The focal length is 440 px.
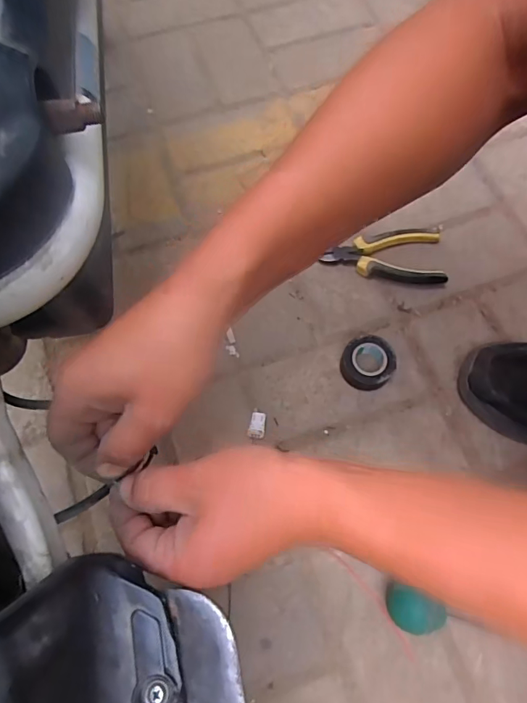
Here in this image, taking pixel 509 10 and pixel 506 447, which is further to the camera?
pixel 506 447

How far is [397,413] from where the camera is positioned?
486 millimetres

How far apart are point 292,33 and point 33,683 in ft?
2.750

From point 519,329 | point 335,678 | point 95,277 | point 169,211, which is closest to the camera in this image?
point 95,277

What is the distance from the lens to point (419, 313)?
0.534 m

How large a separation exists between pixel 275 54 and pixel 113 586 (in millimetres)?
756

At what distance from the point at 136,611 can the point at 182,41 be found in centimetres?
79.8

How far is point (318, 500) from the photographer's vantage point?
0.709 ft

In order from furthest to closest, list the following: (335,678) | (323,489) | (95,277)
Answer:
(335,678) → (95,277) → (323,489)

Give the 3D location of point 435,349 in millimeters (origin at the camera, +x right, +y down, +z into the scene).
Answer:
(200, -2, 514)

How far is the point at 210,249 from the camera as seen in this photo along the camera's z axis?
22.7 centimetres

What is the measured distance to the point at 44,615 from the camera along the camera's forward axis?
165 mm

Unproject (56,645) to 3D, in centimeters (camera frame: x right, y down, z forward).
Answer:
(-7.9, 11.2, 16.6)

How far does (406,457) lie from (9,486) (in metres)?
0.382

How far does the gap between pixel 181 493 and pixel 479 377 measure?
0.356 meters

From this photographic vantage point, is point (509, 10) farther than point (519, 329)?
No

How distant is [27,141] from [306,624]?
43.4 cm

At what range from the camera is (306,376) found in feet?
1.653

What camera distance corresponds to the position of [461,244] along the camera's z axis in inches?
22.33

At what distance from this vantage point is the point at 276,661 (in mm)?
401

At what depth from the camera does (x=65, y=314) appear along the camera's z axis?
27.3 centimetres

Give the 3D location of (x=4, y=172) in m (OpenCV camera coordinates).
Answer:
(-0.104, -0.072, 0.178)

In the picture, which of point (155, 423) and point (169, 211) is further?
point (169, 211)
